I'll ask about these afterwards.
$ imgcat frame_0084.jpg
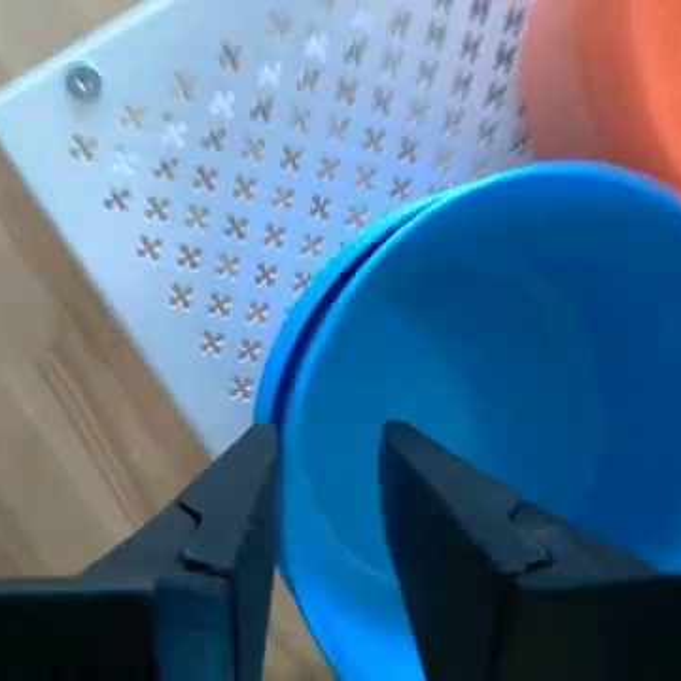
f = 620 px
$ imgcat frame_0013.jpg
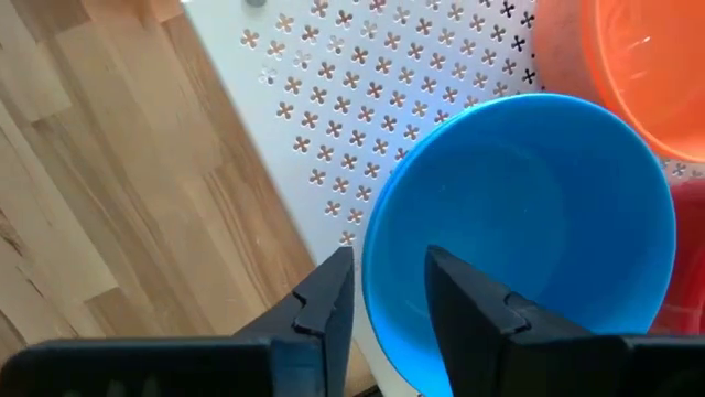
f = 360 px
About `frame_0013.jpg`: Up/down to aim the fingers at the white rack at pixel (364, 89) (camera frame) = up
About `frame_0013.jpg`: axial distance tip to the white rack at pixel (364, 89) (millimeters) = 76
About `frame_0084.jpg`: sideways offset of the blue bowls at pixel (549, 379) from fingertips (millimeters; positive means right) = +68
